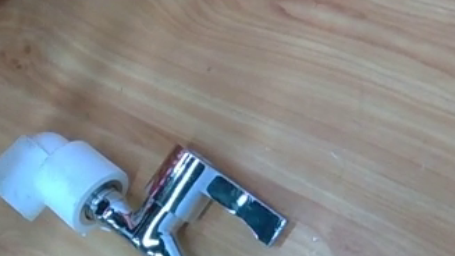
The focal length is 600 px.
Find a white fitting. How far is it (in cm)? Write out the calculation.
Pixel: (50, 171)
Endpoints: (24, 217), (85, 143)
Size in the image = sqrt((85 - 24)^2 + (217 - 143)^2) = 96 px
Actual size: about 4.9 cm
Distance from the camera = focal length * actual size / size in the image = 600 * 4.9 / 96 = 30.6 cm
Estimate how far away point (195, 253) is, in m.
0.299
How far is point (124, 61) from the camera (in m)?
0.332
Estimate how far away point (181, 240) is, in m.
0.303
